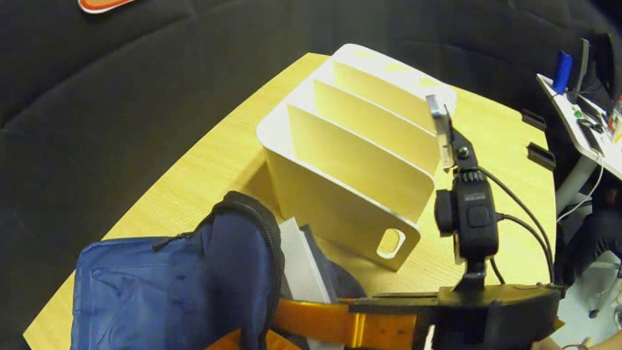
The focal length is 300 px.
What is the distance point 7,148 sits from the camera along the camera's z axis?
0.670 ft

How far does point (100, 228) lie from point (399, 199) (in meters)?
0.506

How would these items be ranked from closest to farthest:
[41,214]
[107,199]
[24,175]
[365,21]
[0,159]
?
[0,159], [24,175], [41,214], [107,199], [365,21]

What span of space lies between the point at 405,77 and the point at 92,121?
550 millimetres

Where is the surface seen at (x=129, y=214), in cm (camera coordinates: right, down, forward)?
(-33.6, 7.6, 46.3)

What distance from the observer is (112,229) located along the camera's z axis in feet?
1.432

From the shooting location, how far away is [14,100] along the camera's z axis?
191 mm

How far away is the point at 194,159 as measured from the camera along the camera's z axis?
562mm

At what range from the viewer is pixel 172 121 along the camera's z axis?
1.588 ft

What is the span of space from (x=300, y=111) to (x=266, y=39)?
36.5 centimetres

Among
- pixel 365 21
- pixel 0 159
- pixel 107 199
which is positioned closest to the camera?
pixel 0 159

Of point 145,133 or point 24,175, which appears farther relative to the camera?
point 145,133

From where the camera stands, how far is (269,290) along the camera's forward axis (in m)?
0.142

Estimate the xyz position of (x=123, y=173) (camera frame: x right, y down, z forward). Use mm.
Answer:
(-312, -13, 421)

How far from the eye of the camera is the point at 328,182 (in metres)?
0.335

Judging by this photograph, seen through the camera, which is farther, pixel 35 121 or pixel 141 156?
pixel 141 156

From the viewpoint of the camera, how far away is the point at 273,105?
68.3 cm

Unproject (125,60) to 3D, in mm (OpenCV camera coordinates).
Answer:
(-245, -198, 327)

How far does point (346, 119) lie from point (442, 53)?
0.877 metres

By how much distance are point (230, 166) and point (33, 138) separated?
36.7 cm

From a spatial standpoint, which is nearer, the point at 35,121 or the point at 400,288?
the point at 35,121

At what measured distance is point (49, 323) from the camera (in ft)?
0.955

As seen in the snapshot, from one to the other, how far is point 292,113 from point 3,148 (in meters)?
0.392
